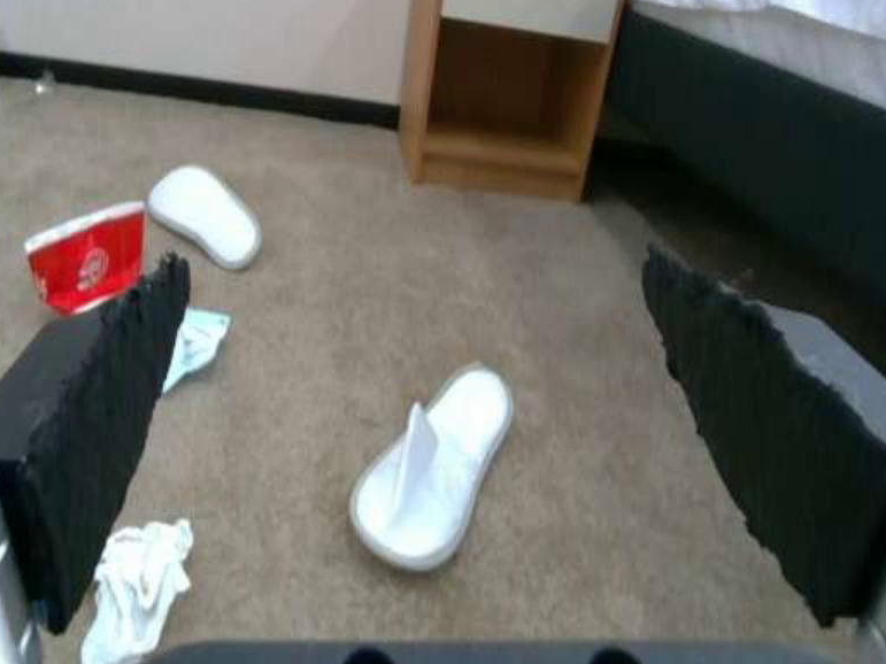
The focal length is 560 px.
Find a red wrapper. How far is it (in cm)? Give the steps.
Location: (84, 259)
Edge pixels: (35, 279), (143, 243)
Size in pixels = √((143 − 35)² + (279 − 243)²) = 114 px
Actual size ≈ 14.2 cm
Depth = focal length × actual size ÷ size in pixels = 560 × 14.2 ÷ 114 = 69.8 cm
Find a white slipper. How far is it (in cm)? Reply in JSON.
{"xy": [414, 498], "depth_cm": 55.3}
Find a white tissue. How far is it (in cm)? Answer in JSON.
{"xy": [141, 578], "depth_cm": 46.3}
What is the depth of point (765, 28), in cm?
80.0
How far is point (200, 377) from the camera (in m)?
0.683
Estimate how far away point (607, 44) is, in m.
1.183
